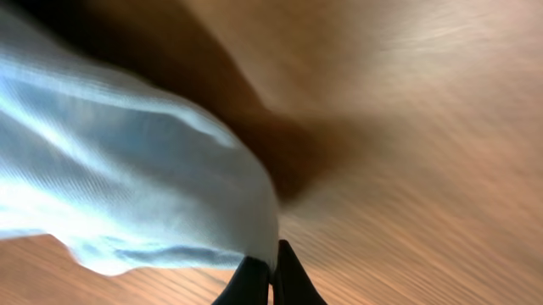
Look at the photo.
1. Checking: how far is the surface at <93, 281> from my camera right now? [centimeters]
15.9 cm.
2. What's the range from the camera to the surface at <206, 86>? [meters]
0.096 m.
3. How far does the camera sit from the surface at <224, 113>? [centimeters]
9.9 cm.
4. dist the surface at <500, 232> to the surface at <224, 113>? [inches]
4.5 in.
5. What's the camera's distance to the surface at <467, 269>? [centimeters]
11.5 cm.
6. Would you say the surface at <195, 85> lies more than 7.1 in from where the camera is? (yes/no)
No.
